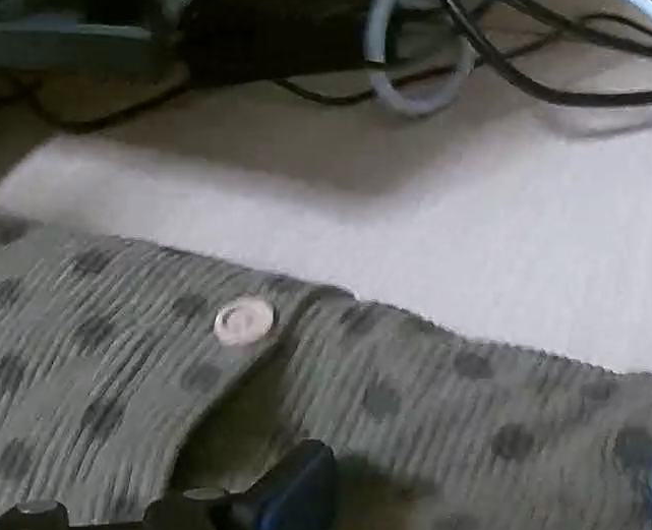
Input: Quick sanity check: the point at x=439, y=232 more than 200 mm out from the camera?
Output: yes
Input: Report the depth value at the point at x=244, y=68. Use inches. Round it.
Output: Looks like 15 in.
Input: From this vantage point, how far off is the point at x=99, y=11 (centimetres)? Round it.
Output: The depth is 22 cm.
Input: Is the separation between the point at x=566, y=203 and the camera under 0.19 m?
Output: no
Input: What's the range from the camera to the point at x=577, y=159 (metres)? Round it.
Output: I'd say 0.31 m.
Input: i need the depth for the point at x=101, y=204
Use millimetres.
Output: It's roughly 343 mm from the lens.
